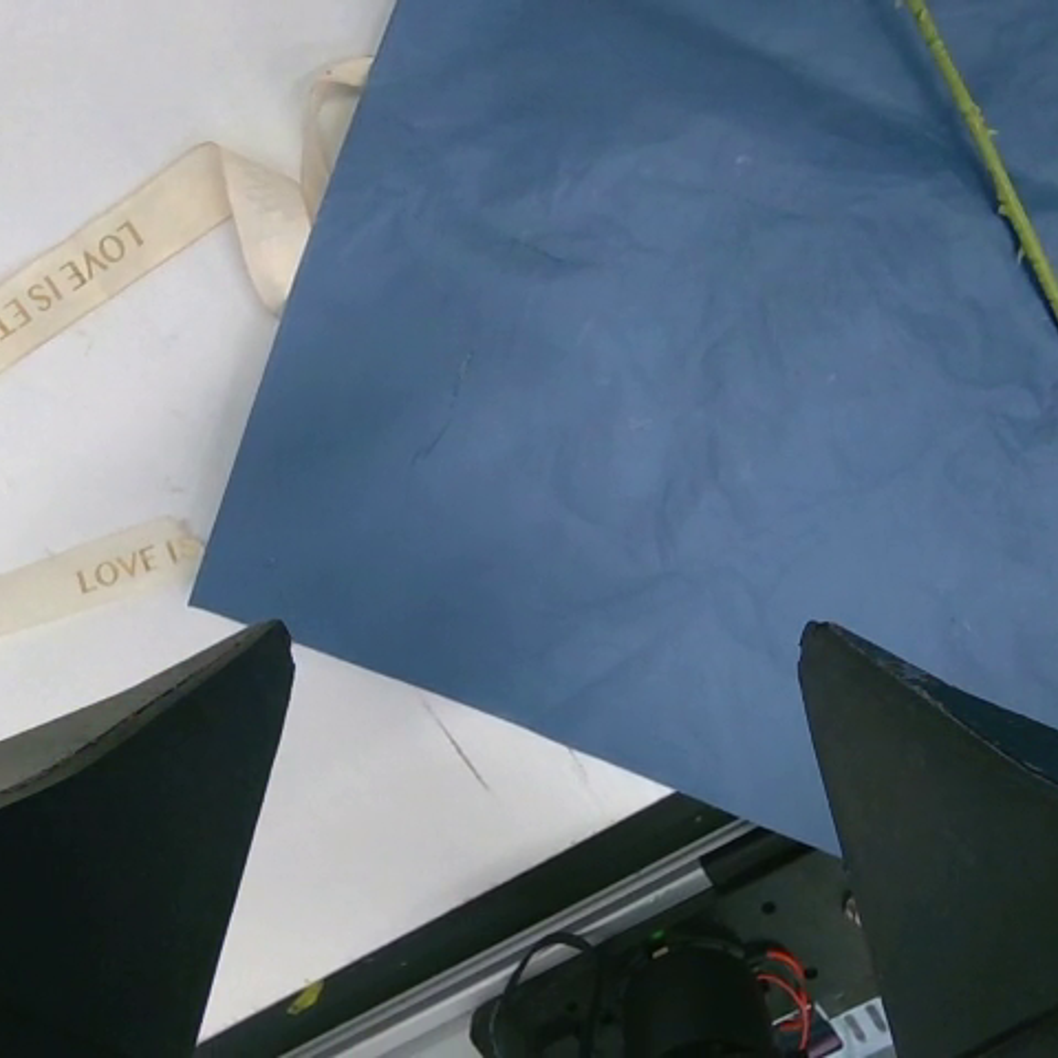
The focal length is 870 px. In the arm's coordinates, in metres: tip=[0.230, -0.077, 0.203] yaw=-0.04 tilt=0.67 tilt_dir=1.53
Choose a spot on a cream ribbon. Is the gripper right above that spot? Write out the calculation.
Cream ribbon: pixel (210, 186)
Where the gripper would land: (543, 509)
Offset right in the image ≈ -0.118 m
Offset up in the image ≈ 0.118 m
Image right, in the arm's axes = (cos(yaw), sin(yaw)) = (cos(-0.04), sin(-0.04)) = (0.999, -0.040)
Image up, in the arm's axes = (-sin(yaw), cos(yaw)) = (0.040, 0.999)
Move = offset right × image right + offset up × image up = -0.118 × (0.999, -0.040) + 0.118 × (0.040, 0.999) = (-0.113, 0.123) m
Target = tip + move = (0.230, -0.077) + (-0.113, 0.123) = (0.117, 0.046) m
Length of the move = √((-0.113)² + 0.123²) = 0.167 m
Lined up (within 0.02 m)? 0.167 ≥ 0.02, so no
